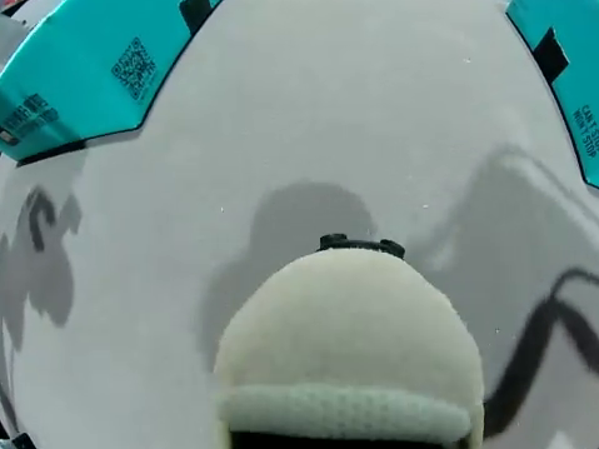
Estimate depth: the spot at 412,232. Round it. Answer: 6 inches
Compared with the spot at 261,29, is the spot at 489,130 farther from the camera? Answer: No
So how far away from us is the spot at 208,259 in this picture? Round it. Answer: 6 inches
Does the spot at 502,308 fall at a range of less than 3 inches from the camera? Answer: No
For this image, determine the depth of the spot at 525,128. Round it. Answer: 6 inches
